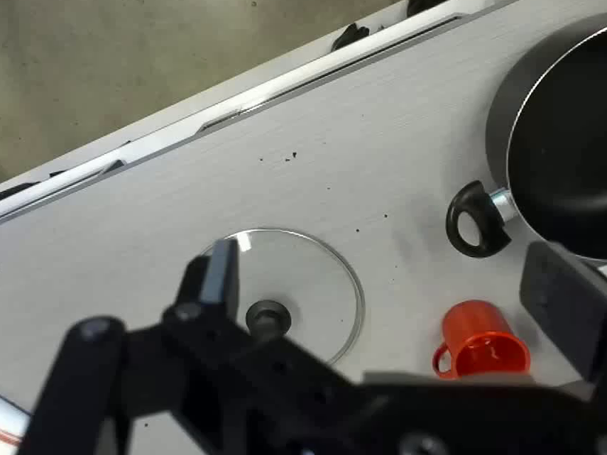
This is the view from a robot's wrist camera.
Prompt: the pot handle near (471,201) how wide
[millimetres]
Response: ~57 millimetres

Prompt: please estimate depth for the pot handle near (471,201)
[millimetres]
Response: ~533 millimetres

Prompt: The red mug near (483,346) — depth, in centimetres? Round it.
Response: ~66 centimetres

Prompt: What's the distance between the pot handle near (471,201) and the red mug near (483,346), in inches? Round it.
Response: ~9 inches

